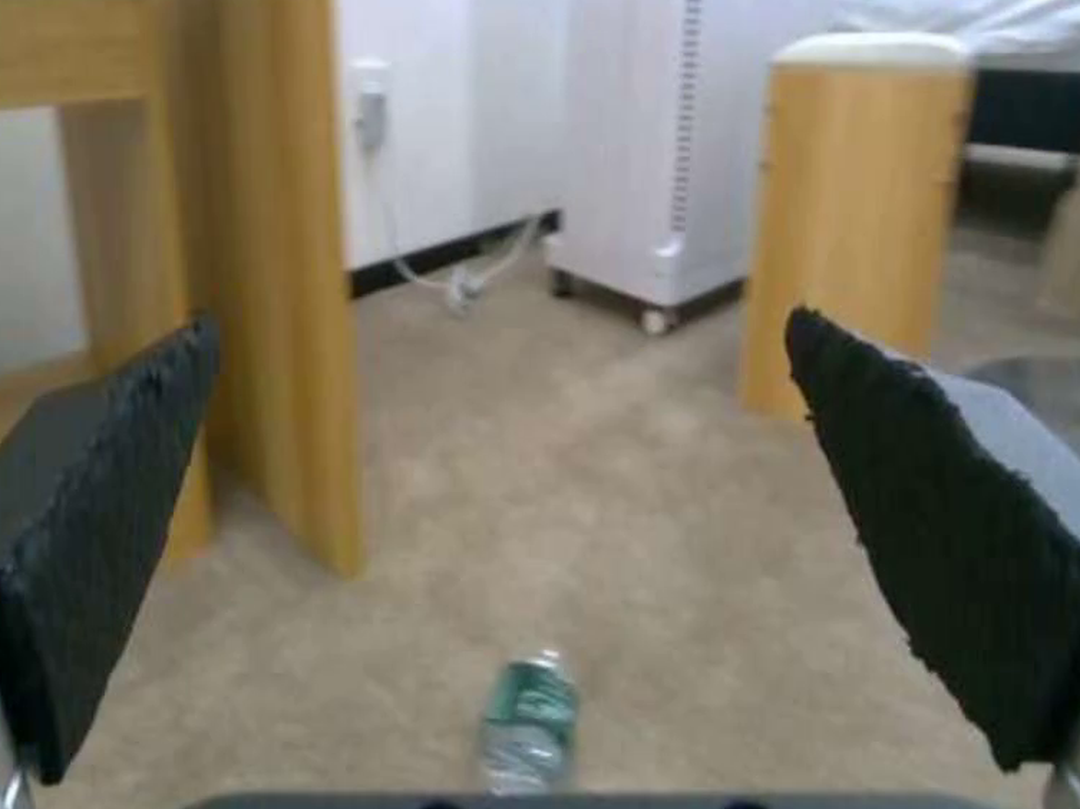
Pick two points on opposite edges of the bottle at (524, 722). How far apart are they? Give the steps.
True size ~ 7.4 cm
Opposite edges: (484, 722), (575, 722)
Apparent size = 575 - 484 = 91 px
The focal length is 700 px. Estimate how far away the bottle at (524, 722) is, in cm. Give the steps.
Distance from the camera = focal length * true size / apparent size = 700 * 7.4 / 91 = 56.9 cm
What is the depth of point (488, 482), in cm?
92.5
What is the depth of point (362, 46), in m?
1.460
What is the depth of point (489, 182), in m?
1.775
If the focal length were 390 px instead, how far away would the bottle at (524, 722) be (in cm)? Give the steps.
Distance from the camera = focal length * true size / apparent size = 390 * 7.4 / 91 = 31.7 cm
